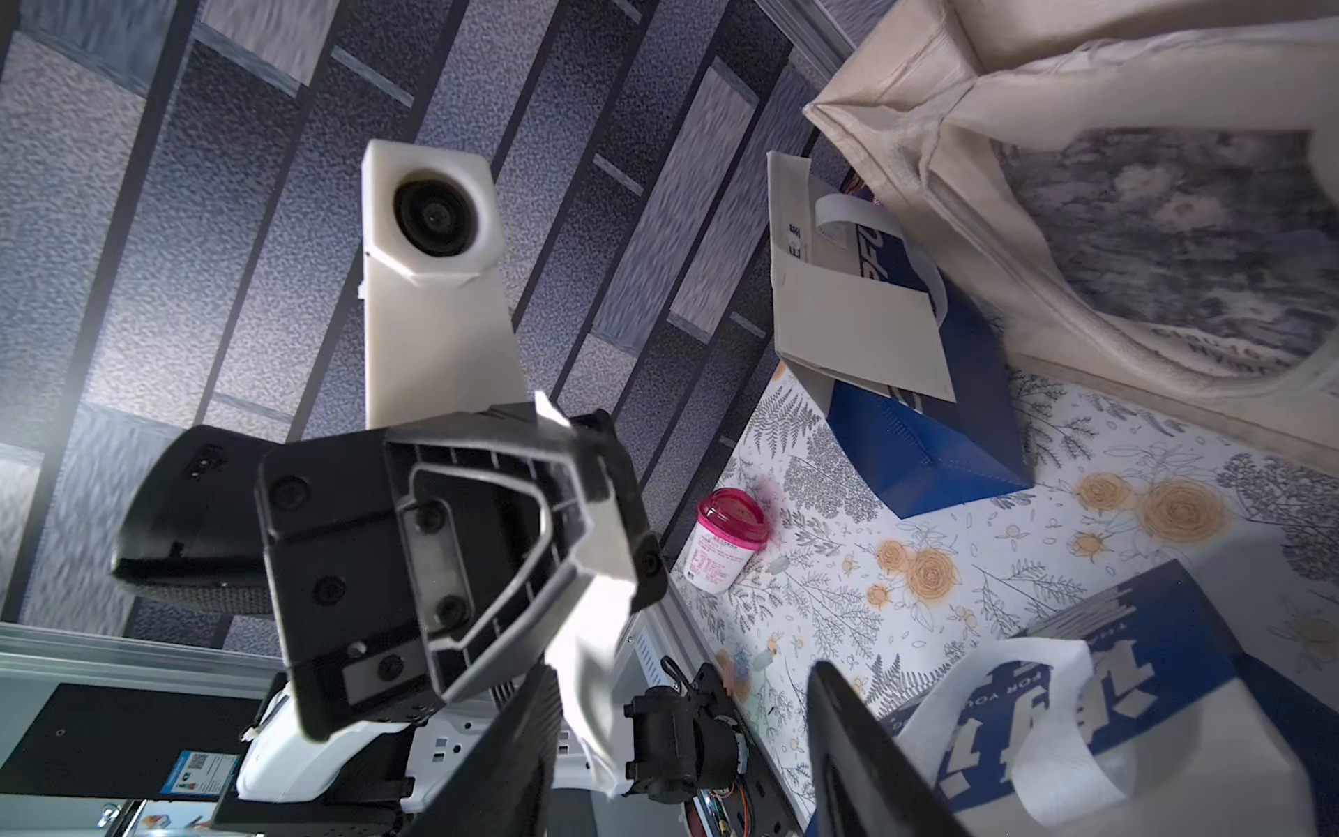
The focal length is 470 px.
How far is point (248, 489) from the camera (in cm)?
16.2
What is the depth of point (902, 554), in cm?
45.6
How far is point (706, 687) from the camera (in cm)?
59.8
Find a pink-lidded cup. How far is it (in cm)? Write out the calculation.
Pixel: (727, 538)
Edge pixels: (685, 577), (754, 500)
Span in the image = sqrt((754 - 685)^2 + (577 - 500)^2) = 103 px
Real span ≈ 13.1 cm
Distance from the camera = focal length * real span / span in the image = 470 * 13.1 / 103 = 59.8 cm
